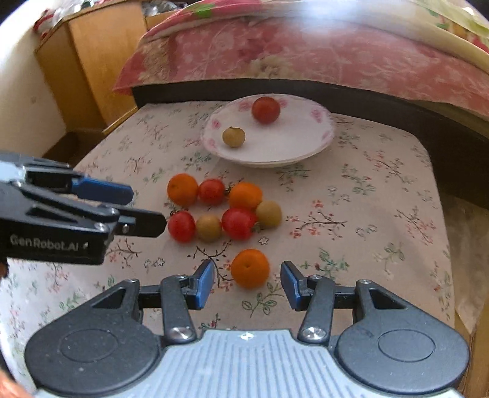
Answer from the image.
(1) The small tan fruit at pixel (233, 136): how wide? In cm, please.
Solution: About 3.1 centimetres across.
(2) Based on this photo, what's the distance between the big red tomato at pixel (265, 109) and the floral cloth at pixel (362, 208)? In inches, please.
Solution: approx 7.2 inches
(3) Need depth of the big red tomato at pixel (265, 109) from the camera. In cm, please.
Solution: That's 29.5 centimetres.
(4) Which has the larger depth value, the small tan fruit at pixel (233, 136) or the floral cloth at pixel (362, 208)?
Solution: The small tan fruit is the more distant one.
